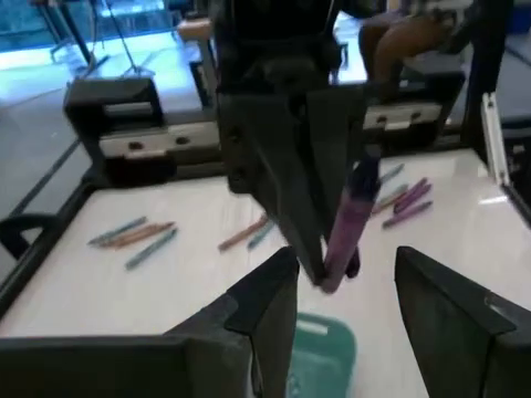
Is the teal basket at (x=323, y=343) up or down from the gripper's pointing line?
down
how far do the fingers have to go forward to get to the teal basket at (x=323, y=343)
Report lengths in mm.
205
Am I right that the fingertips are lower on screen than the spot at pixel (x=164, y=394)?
no
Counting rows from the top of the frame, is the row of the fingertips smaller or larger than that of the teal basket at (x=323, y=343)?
smaller
